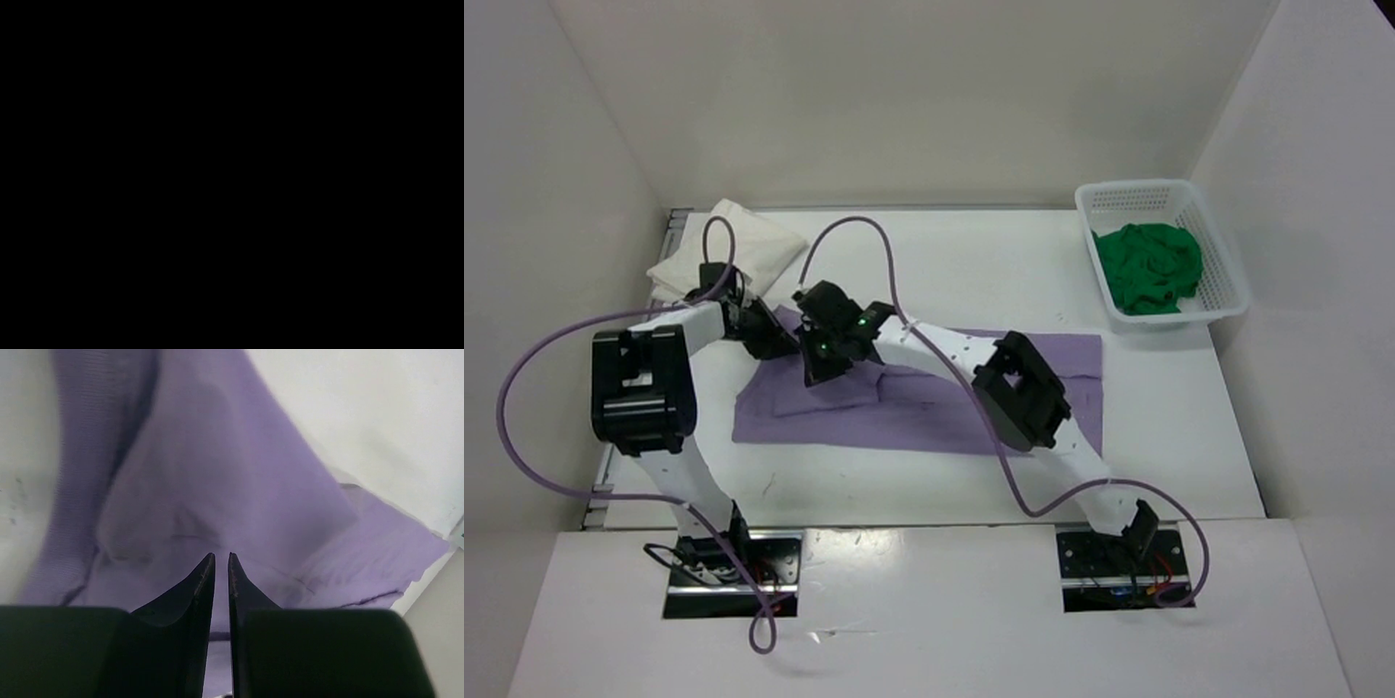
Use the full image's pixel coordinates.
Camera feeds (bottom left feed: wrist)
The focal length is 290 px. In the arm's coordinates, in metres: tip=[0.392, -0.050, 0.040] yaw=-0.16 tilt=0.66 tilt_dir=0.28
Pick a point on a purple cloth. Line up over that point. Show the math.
Purple cloth: pixel (218, 458)
Spot straight below the gripper: (198, 536)
Offset right in the image ~ 0.013 m
Offset up in the image ~ 0.045 m
Image right, in the arm's axes = (cos(yaw), sin(yaw)) = (cos(-0.16), sin(-0.16)) = (0.987, -0.159)
Image up, in the arm's axes = (-sin(yaw), cos(yaw)) = (0.159, 0.987)
Move = offset right * image right + offset up * image up = 0.013 * (0.987, -0.159) + 0.045 * (0.159, 0.987) = (0.020, 0.042) m
Goal = tip + move = (0.392, -0.050) + (0.020, 0.042) = (0.412, -0.008) m
Distance to move = sqrt(0.020**2 + 0.042**2) = 0.047 m
Lined up already (within 0.02 m)? 0.047 >= 0.02, so no
